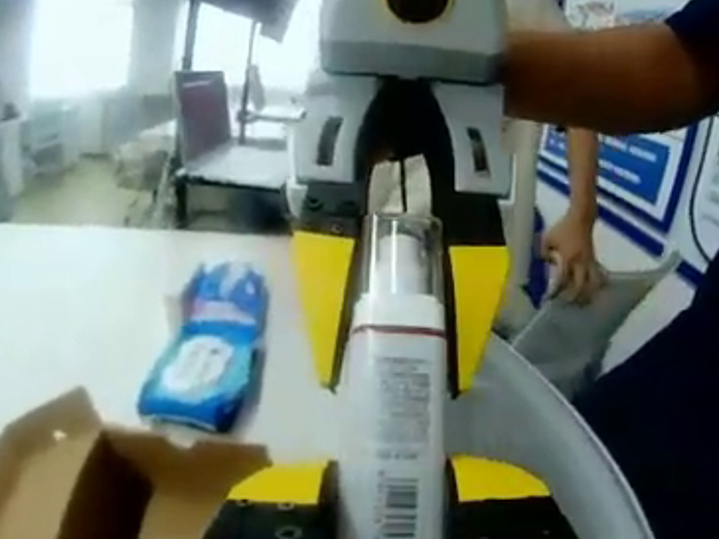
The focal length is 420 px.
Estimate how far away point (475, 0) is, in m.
0.129
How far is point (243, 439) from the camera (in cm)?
40.5
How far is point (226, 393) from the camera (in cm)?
40.2
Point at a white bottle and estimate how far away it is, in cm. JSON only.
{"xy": [390, 451], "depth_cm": 9.7}
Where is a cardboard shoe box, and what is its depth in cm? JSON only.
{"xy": [79, 496], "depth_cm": 21.6}
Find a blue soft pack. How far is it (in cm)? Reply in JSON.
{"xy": [202, 382], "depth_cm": 41.1}
